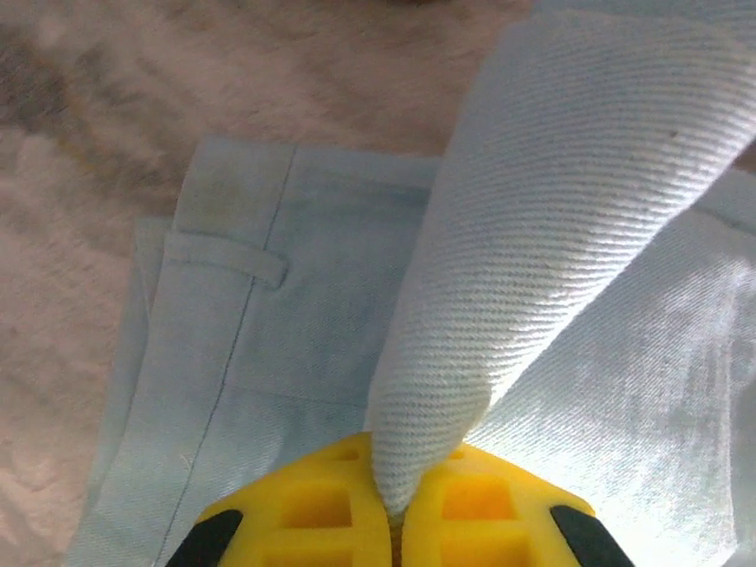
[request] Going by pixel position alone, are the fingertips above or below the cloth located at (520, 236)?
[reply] below
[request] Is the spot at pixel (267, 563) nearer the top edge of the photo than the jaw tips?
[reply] no
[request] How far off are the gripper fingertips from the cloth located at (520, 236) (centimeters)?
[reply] 5.2 cm
